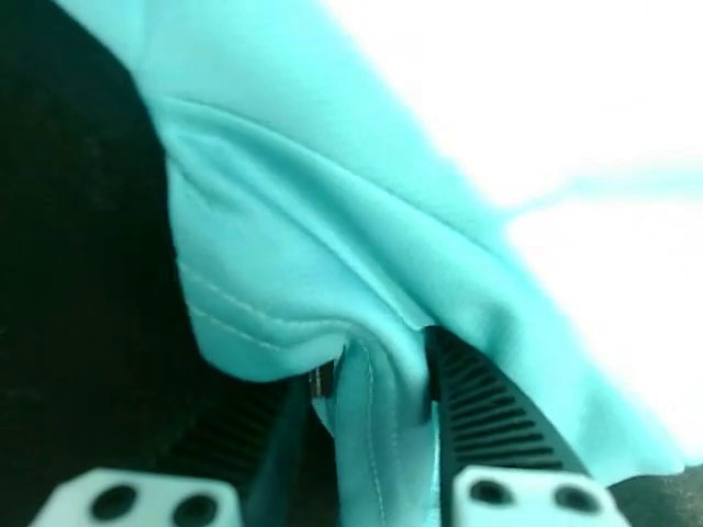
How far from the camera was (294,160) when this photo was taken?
0.100 m

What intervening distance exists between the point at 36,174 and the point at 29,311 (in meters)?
0.035

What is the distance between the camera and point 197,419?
0.092 metres

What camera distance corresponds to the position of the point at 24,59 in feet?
0.295

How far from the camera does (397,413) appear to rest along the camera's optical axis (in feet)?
0.387

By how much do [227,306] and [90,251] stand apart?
0.107 feet

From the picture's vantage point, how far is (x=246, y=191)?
0.101 meters

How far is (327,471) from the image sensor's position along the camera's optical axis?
5.53 inches

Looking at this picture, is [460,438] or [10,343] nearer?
[460,438]

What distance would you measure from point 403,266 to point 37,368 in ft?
0.314

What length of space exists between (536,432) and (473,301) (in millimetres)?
33

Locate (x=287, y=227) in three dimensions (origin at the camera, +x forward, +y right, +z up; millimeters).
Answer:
(105, -16, 8)

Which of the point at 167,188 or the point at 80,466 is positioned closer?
the point at 167,188

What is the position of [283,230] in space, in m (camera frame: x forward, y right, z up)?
(0.105, -0.017, 0.007)

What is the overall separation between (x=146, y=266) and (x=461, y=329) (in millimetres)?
73

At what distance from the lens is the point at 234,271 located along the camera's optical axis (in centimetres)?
10.4

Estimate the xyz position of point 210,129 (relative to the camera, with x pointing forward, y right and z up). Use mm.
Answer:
(97, -30, 26)

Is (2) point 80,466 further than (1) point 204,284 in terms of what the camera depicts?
Yes

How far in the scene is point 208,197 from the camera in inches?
3.96

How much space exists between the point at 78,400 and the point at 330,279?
79 mm

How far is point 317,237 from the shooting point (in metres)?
0.107
